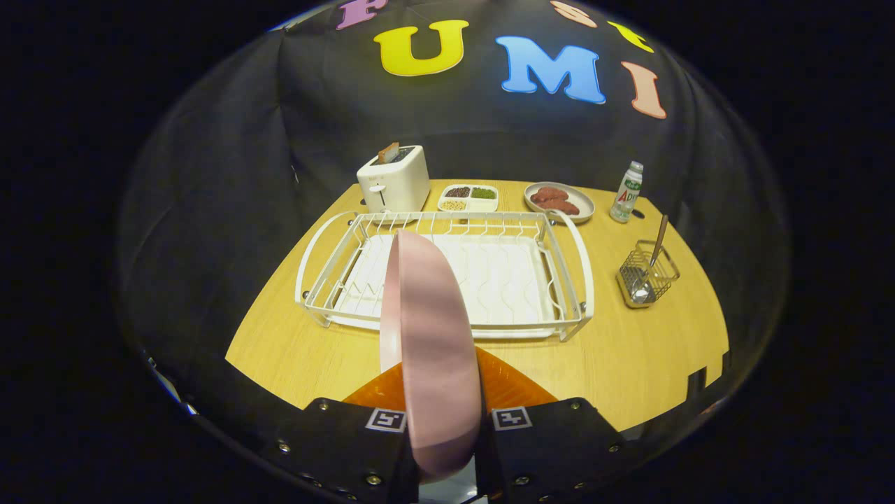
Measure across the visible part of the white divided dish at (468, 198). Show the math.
Actual span: about 16.4 cm
Edges: (439, 198), (498, 198)
Apparent span = 498 - 439 = 59 px
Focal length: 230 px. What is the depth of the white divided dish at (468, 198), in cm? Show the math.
Depth = focal length * actual span / apparent span = 230 * 16.4 / 59 = 63.9 cm
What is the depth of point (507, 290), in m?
0.368
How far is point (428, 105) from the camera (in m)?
0.565
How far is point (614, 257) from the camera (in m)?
0.416
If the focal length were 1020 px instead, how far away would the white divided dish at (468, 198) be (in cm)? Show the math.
Depth = focal length * actual span / apparent span = 1020 * 16.4 / 59 = 283.5 cm
